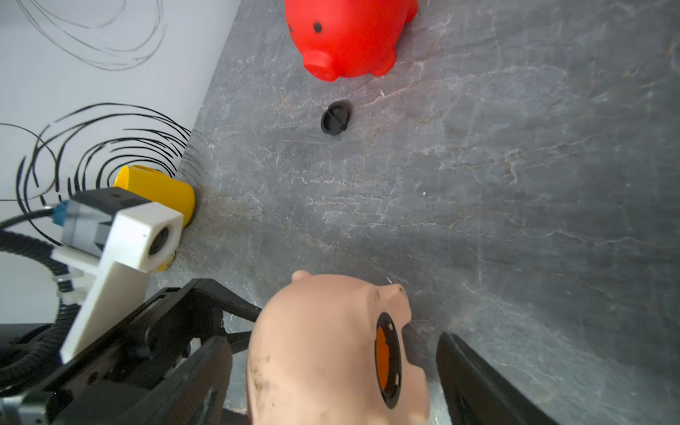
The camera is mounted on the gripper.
**How far are the gripper fingertips from the red piggy bank at (343, 33)? Report lengths in inches. Reply in plain English.**
Looks like 7.9 in.

